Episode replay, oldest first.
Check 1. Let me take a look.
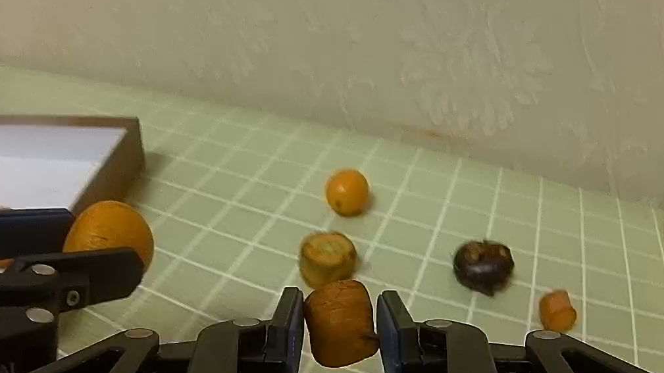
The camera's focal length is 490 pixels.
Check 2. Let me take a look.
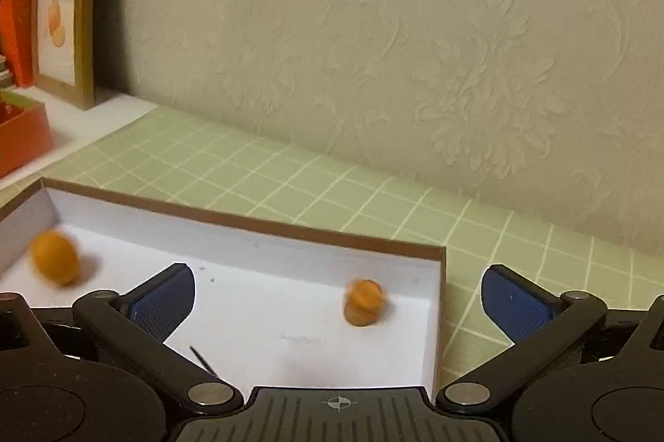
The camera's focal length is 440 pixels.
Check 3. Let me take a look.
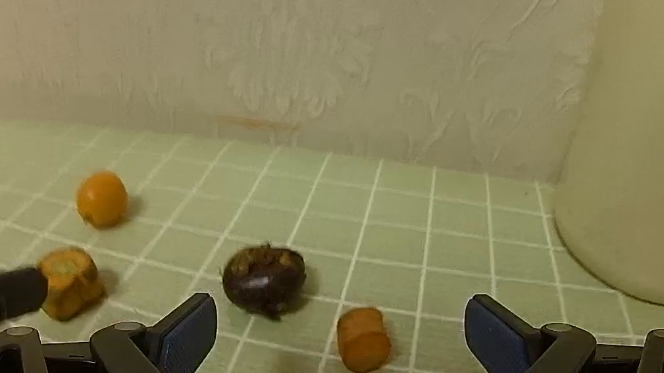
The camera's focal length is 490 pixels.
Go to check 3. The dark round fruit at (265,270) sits 22.1 centimetres from the camera.
